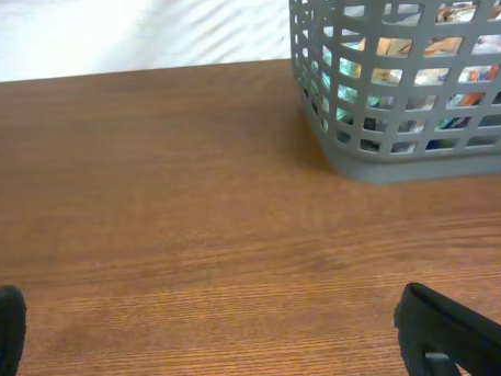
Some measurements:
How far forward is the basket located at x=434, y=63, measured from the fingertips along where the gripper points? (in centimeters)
19.0 centimeters
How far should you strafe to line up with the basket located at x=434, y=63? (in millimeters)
Right: 148 millimeters
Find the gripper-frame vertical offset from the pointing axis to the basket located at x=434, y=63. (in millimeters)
Up: 36 millimeters
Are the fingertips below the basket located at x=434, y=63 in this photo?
Yes
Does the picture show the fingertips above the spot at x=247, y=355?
Yes
